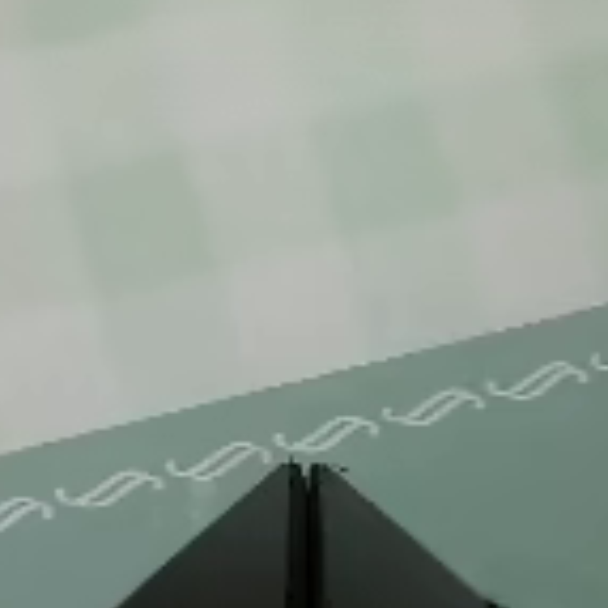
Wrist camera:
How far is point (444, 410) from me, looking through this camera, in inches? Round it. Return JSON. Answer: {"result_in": 13}
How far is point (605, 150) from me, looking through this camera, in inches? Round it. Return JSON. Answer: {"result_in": 13}
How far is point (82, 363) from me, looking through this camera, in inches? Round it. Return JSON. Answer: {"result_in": 12}
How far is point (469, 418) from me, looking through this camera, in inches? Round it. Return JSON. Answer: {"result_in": 13}
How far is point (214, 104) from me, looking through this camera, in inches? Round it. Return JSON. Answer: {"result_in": 12}
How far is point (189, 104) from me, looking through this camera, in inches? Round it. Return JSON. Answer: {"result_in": 12}
